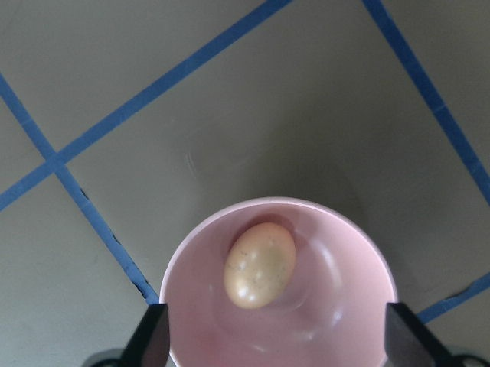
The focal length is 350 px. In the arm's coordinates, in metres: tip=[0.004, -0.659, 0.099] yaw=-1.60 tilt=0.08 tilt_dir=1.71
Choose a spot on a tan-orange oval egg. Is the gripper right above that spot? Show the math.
Tan-orange oval egg: pixel (260, 264)
Where the gripper would land: (274, 265)
Offset right in the picture: about -0.009 m
Offset up in the picture: about 0.001 m
Picture right, in the arm's axes = (cos(yaw), sin(yaw)) = (cos(-1.60), sin(-1.60)) = (-0.029, -1.000)
Picture up, in the arm's axes = (-sin(yaw), cos(yaw)) = (1.000, -0.029)
Move = offset right * picture right + offset up * picture up = -0.009 * (-0.029, -1.000) + 0.001 * (1.000, -0.029) = (0.001, 0.009) m
Goal = tip + move = (0.004, -0.659) + (0.001, 0.009) = (0.005, -0.650) m
Length of the move = sqrt(0.001^2 + 0.009^2) = 0.009 m
Lined up (within 0.02 m)? 0.009 < 0.02, so yes
